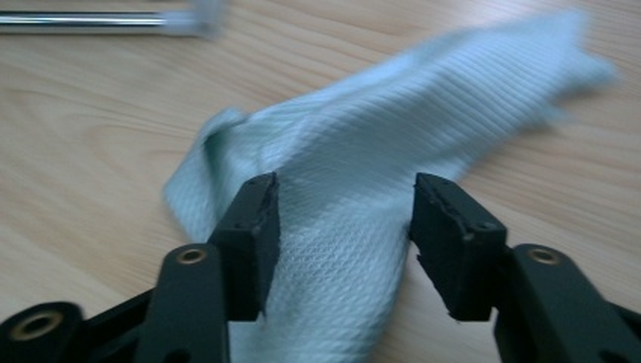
- Estimate depth: the surface at column 304, row 223. [cm] Return JSON.
- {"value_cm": 10.0}
- Estimate depth: the surface at column 349, row 288. [cm] Return JSON.
- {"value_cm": 8.6}
- Estimate depth: the surface at column 437, row 44. [cm] Return JSON.
- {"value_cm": 15.4}
- Estimate depth: the surface at column 68, row 235. [cm] Return JSON.
- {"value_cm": 11.7}
- Estimate depth: the surface at column 212, row 31. [cm] Return JSON.
- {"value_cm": 16.8}
- Estimate depth: the surface at column 127, row 106. [cm] Return JSON.
- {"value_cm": 14.4}
